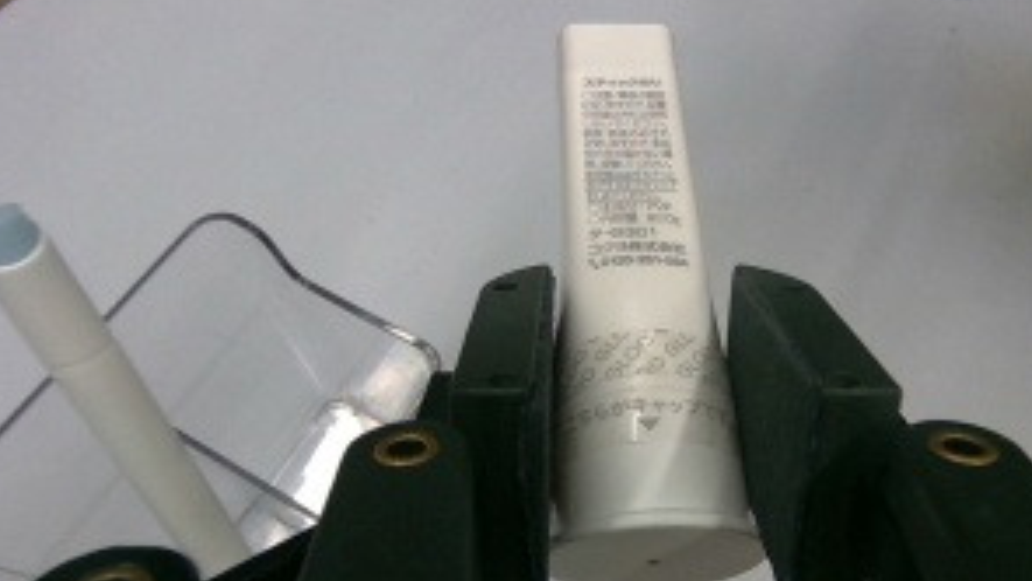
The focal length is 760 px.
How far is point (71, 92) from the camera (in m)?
0.311
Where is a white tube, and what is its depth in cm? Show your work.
Location: (15, 260)
Edge pixels: (75, 409), (132, 368)
Apparent size = sqrt((132 - 75)^2 + (409 - 368)^2) = 70 px
Real size: about 1.3 cm
Depth = focal length * real size / apparent size = 760 * 1.3 / 70 = 14.1 cm
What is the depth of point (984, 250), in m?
0.286
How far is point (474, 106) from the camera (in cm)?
31.2
